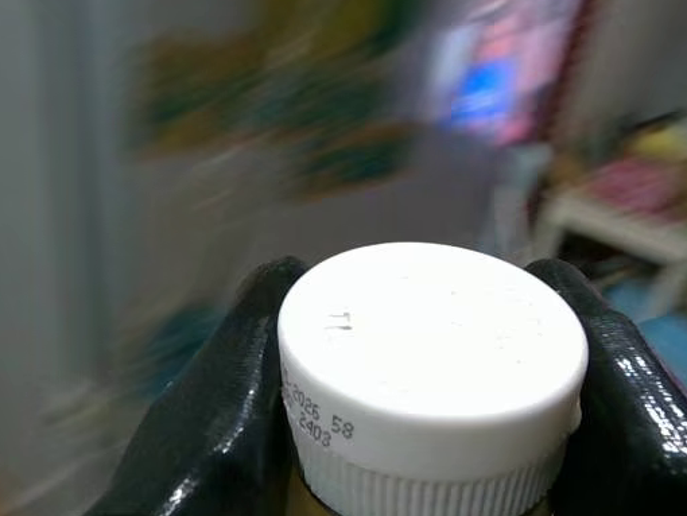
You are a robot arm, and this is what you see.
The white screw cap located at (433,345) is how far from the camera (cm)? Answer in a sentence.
The camera depth at the white screw cap located at (433,345) is 6.1 cm.
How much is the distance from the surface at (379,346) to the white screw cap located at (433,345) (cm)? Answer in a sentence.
The white screw cap located at (433,345) lies at a distance from the surface at (379,346) of about 0.6 cm.
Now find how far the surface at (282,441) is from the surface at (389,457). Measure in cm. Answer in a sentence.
Between the surface at (389,457) and the surface at (282,441), the distance is 1.5 cm.
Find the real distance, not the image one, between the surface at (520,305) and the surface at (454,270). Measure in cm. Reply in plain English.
Straight-line distance, the surface at (520,305) to the surface at (454,270): 1.0 cm.
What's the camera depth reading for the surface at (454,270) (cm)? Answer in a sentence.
Measured from the camera, the surface at (454,270) is 7.4 cm away.
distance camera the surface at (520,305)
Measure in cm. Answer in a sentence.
In camera coordinates, the surface at (520,305) has a depth of 6.8 cm.
